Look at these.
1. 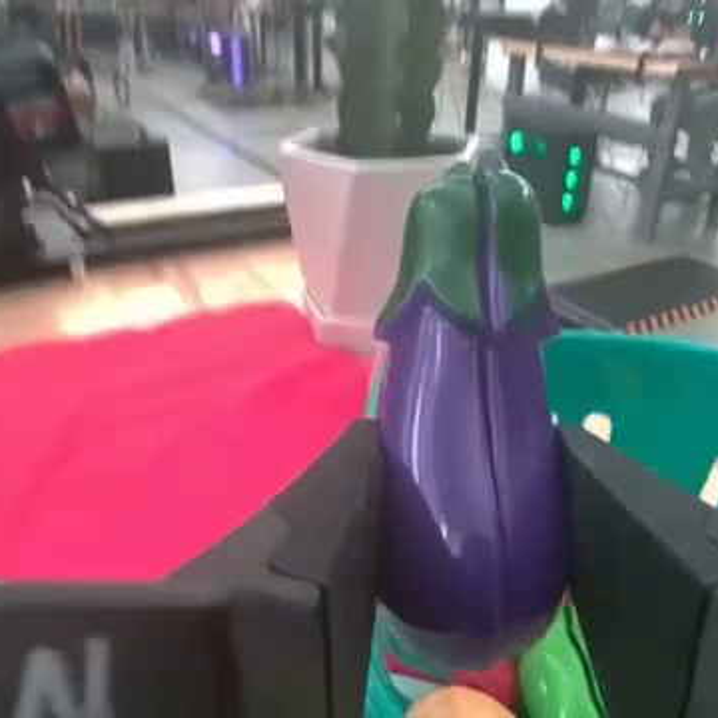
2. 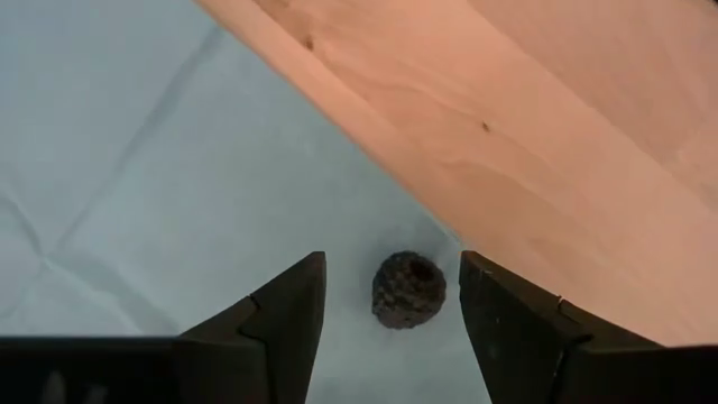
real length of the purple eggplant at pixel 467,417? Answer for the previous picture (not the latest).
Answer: 77 mm
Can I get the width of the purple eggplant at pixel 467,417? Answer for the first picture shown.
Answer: 26 mm
